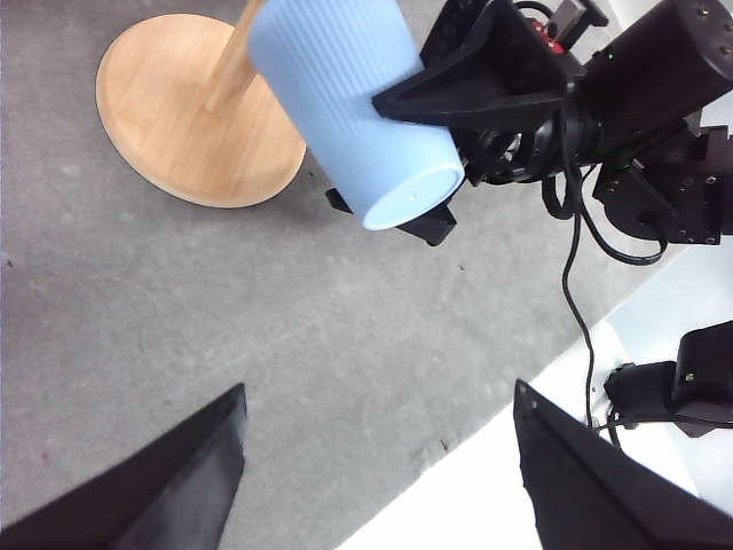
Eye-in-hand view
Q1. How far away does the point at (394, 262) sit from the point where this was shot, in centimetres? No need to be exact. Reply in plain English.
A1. The z-distance from the camera to the point at (394, 262) is 46 centimetres.

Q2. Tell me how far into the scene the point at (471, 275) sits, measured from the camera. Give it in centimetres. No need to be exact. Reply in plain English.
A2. In camera coordinates, the point at (471, 275) has a depth of 50 centimetres.

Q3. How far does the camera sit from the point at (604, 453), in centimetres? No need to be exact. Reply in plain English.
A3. From where the picture was taken, the point at (604, 453) is about 9 centimetres away.

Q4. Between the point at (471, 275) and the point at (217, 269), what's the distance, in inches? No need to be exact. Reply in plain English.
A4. A straight line from the point at (471, 275) to the point at (217, 269) would be 10 inches long.

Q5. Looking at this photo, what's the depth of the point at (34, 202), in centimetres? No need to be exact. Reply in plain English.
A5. In camera coordinates, the point at (34, 202) has a depth of 32 centimetres.

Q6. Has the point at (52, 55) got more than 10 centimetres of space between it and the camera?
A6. Yes.

